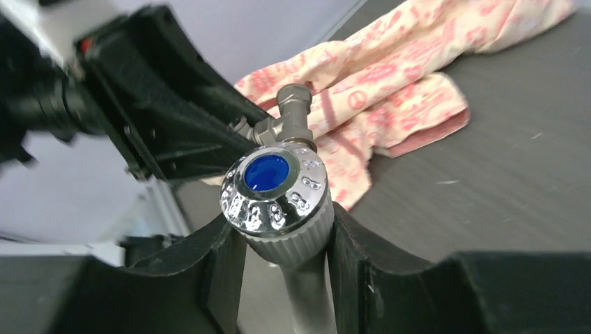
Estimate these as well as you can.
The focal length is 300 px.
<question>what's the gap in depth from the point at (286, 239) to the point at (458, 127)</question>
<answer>0.34 meters.</answer>
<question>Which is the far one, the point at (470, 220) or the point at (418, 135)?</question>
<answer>The point at (418, 135).</answer>
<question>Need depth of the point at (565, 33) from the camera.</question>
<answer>0.43 meters.</answer>
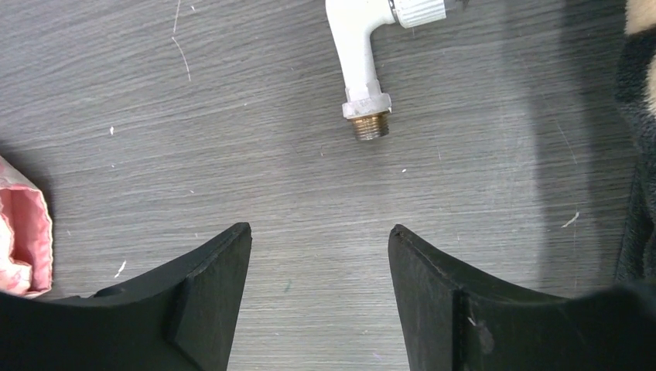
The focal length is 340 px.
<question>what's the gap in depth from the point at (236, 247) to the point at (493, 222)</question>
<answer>0.08 meters.</answer>
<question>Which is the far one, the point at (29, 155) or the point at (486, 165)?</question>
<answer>The point at (29, 155).</answer>
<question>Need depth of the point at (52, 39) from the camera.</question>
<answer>0.24 meters.</answer>
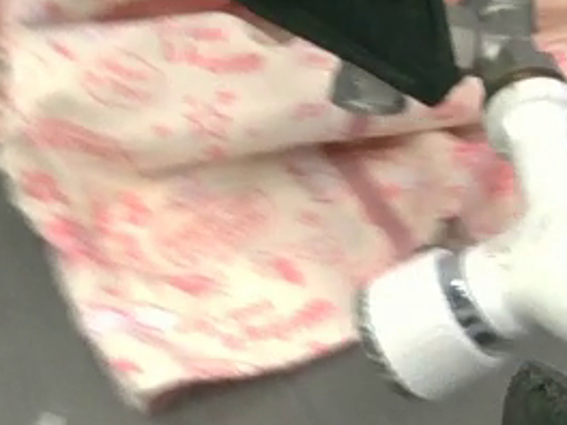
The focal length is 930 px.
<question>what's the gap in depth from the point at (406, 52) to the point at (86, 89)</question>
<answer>0.29 meters.</answer>
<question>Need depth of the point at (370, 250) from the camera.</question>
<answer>0.56 meters.</answer>
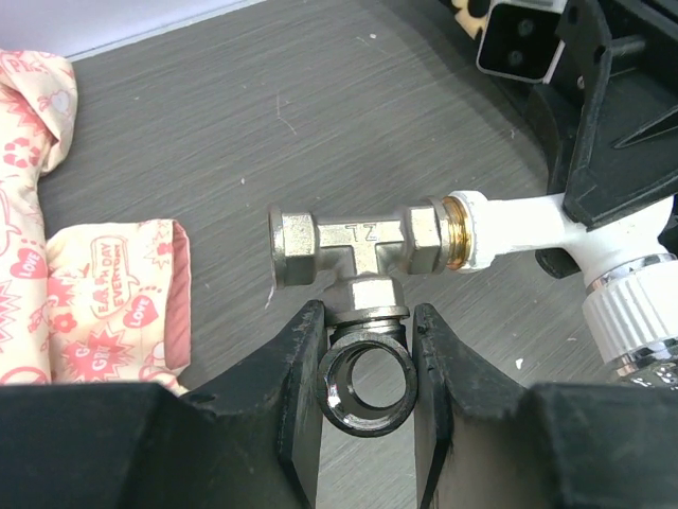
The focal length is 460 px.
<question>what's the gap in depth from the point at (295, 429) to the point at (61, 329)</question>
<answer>0.30 meters.</answer>
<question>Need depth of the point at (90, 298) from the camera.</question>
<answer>0.39 meters.</answer>
